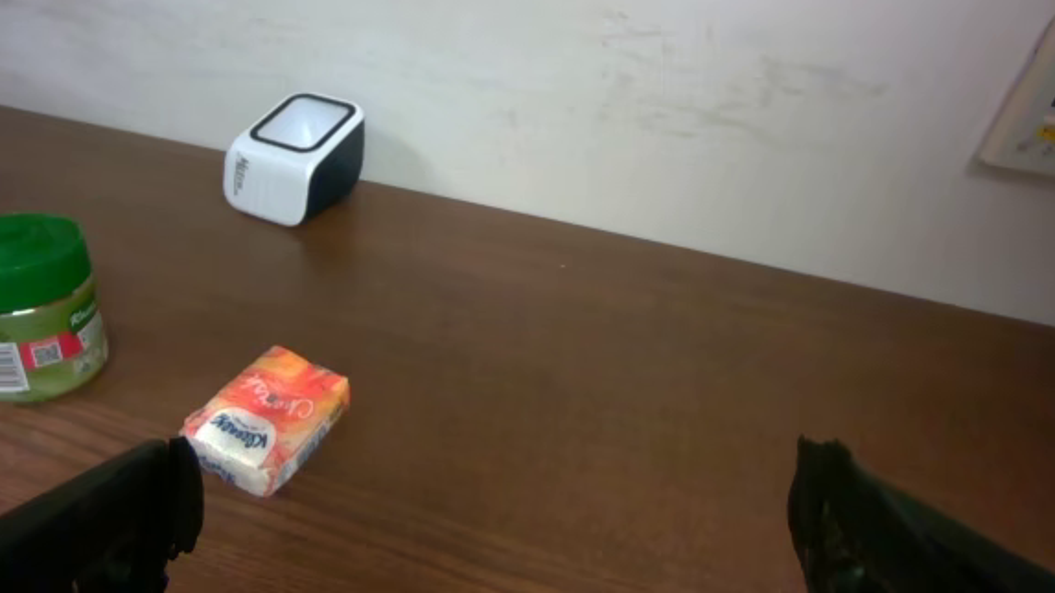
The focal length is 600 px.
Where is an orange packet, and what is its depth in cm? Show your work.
Position in the image: (256, 430)
Edges: (213, 472), (319, 366)
Apparent size = √((319 − 213)² + (472 − 366)²) = 150 px
Actual size ≈ 7.5 cm
Depth = focal length × actual size ÷ apparent size = 600 × 7.5 ÷ 150 = 30.0 cm
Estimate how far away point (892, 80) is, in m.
0.516
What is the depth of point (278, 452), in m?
0.287
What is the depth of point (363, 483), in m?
0.306
